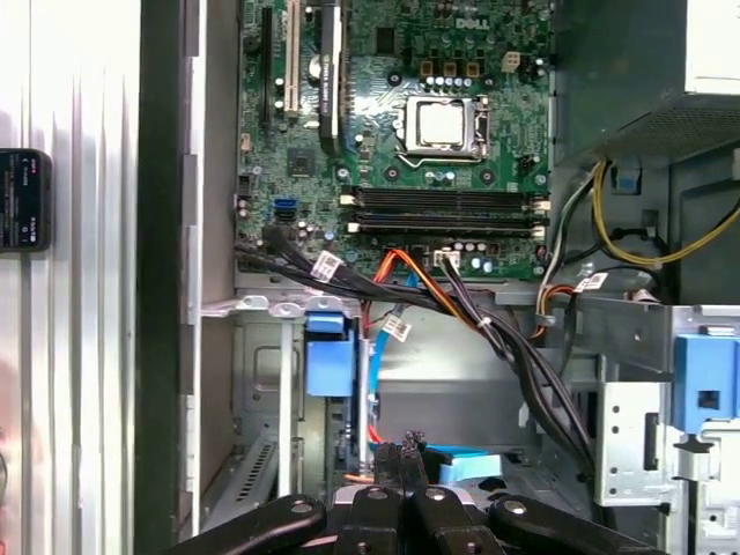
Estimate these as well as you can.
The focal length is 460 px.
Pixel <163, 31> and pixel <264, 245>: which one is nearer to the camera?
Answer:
pixel <163, 31>
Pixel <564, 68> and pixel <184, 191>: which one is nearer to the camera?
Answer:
pixel <184, 191>
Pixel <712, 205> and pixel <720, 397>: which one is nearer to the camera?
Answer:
pixel <720, 397>
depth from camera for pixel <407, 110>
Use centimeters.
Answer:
35.8
